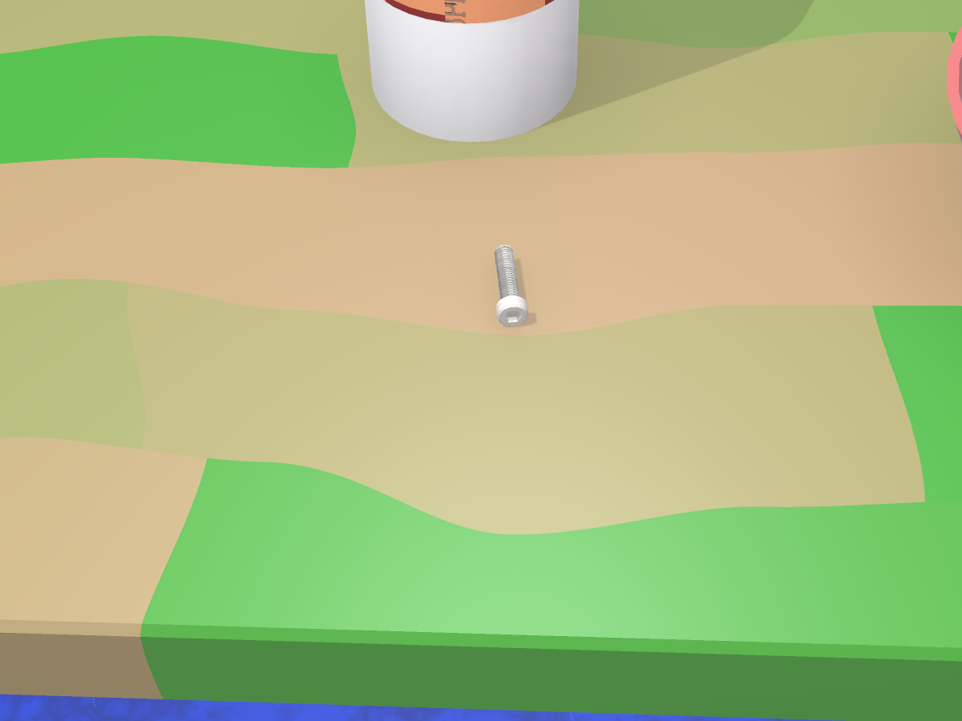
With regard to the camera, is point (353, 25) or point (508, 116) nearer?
point (508, 116)

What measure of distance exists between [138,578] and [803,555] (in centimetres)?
14.5

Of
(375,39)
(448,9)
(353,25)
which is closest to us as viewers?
(448,9)

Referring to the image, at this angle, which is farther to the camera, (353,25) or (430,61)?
(353,25)

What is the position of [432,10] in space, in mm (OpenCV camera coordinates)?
(-13, -91, 408)

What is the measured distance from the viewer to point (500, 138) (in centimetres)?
43.9

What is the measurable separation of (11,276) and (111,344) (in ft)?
0.127

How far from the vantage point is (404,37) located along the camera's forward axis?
16.51 inches

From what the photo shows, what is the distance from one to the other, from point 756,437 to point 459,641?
0.087m

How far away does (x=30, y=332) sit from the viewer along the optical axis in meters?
0.392

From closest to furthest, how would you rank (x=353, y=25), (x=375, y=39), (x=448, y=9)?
(x=448, y=9) < (x=375, y=39) < (x=353, y=25)

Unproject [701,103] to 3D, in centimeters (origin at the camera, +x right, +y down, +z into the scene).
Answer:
(6.3, -7.4, 44.8)

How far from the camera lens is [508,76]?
0.424m

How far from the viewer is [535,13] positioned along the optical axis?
16.25 inches

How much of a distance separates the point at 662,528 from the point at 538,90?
14.3 cm

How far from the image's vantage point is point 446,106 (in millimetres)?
430

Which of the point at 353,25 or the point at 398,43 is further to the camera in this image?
the point at 353,25

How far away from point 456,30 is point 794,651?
18.4cm

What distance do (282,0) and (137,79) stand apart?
0.055m

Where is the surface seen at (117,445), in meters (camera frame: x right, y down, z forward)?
(-0.085, 0.020, 0.367)

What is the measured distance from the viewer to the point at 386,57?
1.413 feet

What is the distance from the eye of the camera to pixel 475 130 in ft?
1.429

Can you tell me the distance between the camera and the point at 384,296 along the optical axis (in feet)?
1.306
